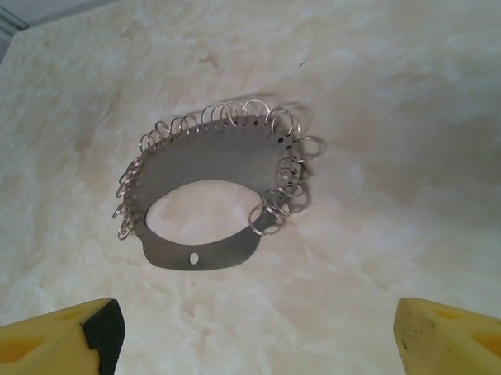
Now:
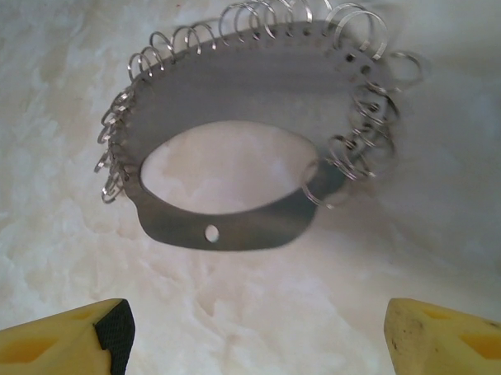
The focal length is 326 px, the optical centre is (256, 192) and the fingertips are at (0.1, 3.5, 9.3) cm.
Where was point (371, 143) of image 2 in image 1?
[292, 194]
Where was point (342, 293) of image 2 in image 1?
[276, 293]
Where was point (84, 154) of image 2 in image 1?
[105, 205]
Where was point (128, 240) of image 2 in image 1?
[135, 267]
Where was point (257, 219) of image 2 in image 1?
[224, 247]
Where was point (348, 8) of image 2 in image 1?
[278, 111]
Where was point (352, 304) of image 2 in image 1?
[282, 299]
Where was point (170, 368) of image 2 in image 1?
[163, 359]
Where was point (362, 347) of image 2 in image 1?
[288, 328]
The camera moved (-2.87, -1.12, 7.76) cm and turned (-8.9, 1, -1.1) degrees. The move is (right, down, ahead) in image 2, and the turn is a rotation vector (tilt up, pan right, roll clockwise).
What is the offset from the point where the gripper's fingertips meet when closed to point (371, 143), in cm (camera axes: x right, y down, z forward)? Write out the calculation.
In image 1: (292, 194)
Lens distortion: small
Corrected for the turn = (292, 194) rotated by (8.9, -1, 1.1) degrees = (287, 144)
Disparity in x = 287 - 371 = -84 px
Pixels from centre = 287 - 256 = 31 px
Depth = (focal length × move right - pixels from centre × move ahead) / disparity = (326 × (-2.87) - 31 × 7.76) / (-84) = (-935.62 - 240.56) / (-84) = -1176.18 / (-84) = 14.0 cm
Right of the camera = (x - centre x) × depth / focal length = (371 - 256) × 14.0 / 326 = 4.9 cm
Down from the camera = (y - centre y) × depth / focal length = (143 - 192) × 14.0 / 326 = -2.1 cm
Offset = (right, down, depth) - fingertips = (4.9, -2.1, 14.0) - (0.1, 3.5, 9.3) = (4.8, -5.6, 4.7) cm
Between the fingers? no
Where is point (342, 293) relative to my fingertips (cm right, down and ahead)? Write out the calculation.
In image 1: (276, 293)
Lens distortion: small
Corrected for the turn = (276, 293) rotated by (8.9, -1, 1.1) degrees = (268, 240)
Disparity in x = 268 - 342 = -74 px
Pixels from centre = 268 - 256 = 12 px
Depth = (focal length × move right - pixels from centre × move ahead) / disparity = (326 × (-2.87) - 12 × 7.76) / (-74) = (-935.62 - 93.12) / (-74) = -1028.74 / (-74) = 13.9 cm
Right of the camera = (x - centre x) × depth / focal length = (342 - 256) × 13.9 / 326 = 3.7 cm
Down from the camera = (y - centre y) × depth / focal length = (293 - 192) × 13.9 / 326 = 4.3 cm
Offset = (right, down, depth) - fingertips = (3.7, 4.3, 13.9) - (0.1, 3.5, 9.3) = (3.6, 0.8, 4.6) cm
Between the fingers? no
